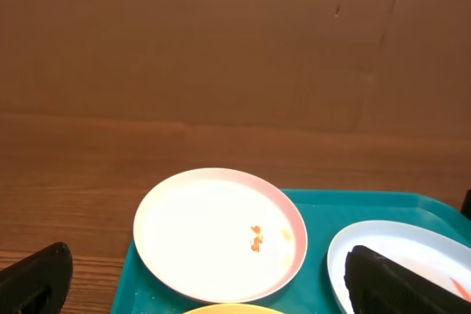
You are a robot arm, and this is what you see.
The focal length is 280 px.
Query: Moving the white plate at [224, 264] toward the tray at [331, 208]: is that a move to the left or to the right in this view?
[A] right [B] left
Result: A
Query: Which is it in the photo: is the white plate at [224, 264] up or down from the tray at [331, 208]?
[A] up [B] down
Result: B
